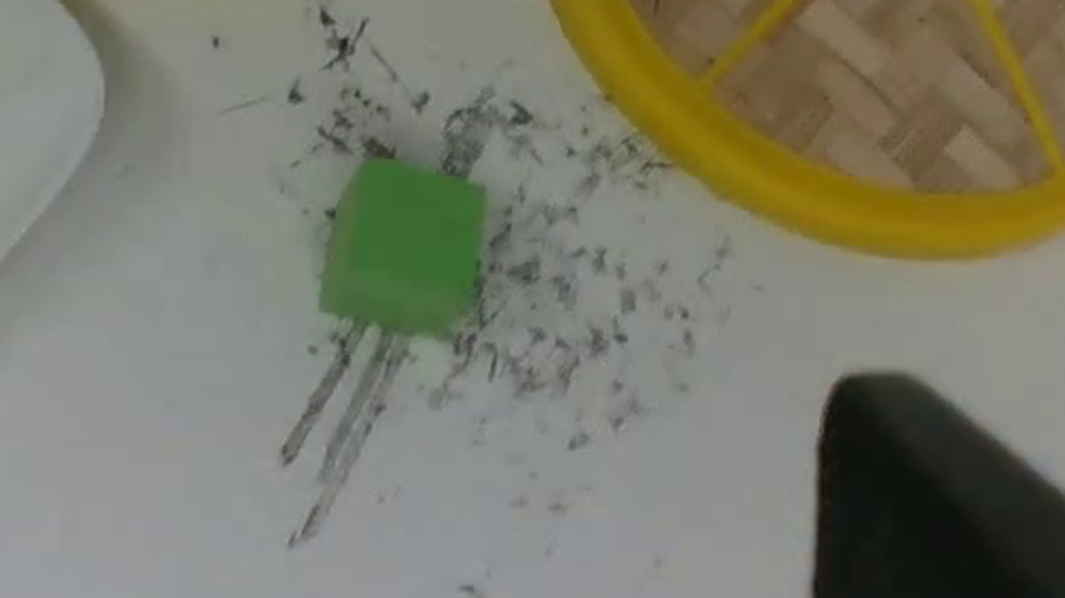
[INFO] estimated depth of the green cube (inches): 19
